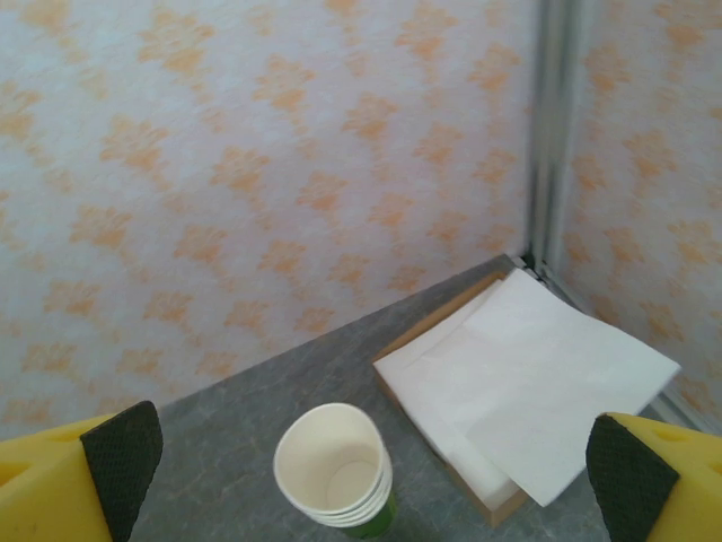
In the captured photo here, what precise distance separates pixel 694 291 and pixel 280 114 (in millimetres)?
443

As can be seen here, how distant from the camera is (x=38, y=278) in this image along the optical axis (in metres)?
0.434

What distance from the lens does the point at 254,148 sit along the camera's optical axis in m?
0.430

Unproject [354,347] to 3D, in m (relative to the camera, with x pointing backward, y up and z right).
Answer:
(-0.610, -0.110, -0.015)

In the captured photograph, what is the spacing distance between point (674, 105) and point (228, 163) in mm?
404

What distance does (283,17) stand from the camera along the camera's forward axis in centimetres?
36.8

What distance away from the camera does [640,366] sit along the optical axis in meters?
0.437

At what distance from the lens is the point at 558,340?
1.611 feet

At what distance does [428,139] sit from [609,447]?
447 millimetres

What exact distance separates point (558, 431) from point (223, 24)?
469 mm

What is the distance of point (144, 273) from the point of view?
473 mm

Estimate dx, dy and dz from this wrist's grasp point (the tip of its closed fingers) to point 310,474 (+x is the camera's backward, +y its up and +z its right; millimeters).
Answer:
(-309, -155, -51)

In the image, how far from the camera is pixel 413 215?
0.558 m

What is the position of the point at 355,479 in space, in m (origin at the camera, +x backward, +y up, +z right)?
(-0.429, -0.207, -0.009)

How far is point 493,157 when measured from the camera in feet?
1.787

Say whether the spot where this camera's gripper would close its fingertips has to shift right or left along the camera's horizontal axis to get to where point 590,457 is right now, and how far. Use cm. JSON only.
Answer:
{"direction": "right", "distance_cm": 4.7}

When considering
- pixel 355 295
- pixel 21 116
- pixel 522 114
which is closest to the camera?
pixel 21 116

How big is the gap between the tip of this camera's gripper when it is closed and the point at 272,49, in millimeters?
373

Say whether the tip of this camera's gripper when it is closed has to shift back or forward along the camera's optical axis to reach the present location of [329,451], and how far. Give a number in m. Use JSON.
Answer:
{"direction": "forward", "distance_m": 0.317}

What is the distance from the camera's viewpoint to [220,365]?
601 millimetres

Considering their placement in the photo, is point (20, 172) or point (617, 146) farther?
point (617, 146)

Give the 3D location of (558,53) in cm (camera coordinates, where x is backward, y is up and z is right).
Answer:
(-44.6, 21.8, 19.7)

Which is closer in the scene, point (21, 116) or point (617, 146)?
point (21, 116)

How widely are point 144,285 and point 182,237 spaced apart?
0.240ft

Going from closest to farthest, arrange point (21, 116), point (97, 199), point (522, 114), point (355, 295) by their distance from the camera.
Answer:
point (21, 116) < point (97, 199) < point (522, 114) < point (355, 295)

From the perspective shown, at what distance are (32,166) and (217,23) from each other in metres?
0.198
